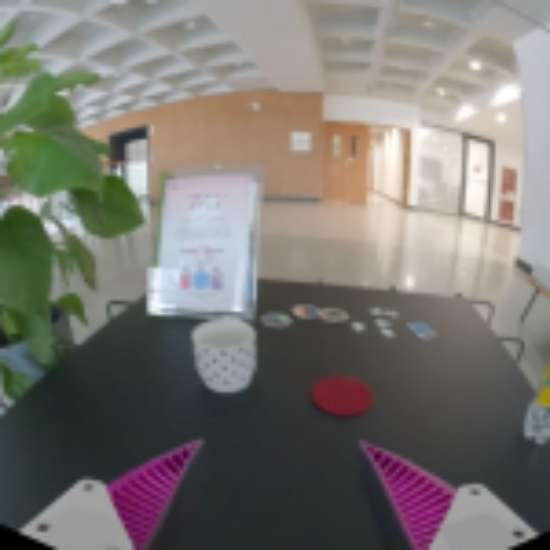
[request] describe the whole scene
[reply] A black table stands in a bright, spacious lobby with a shiny floor, wood-panelled wall and coffered ceiling. On it are a patterned white cup, a round red disc, a framed sign and some small flat stickers or cards, with part of a bottle at the right edge. A leafy green plant is on the left, and two magenta gripper fingers reach in from the bottom.
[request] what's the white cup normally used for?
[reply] holding drinks
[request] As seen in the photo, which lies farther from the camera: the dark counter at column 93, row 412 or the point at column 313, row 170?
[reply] the point at column 313, row 170
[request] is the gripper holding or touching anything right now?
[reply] no, it's open and empty
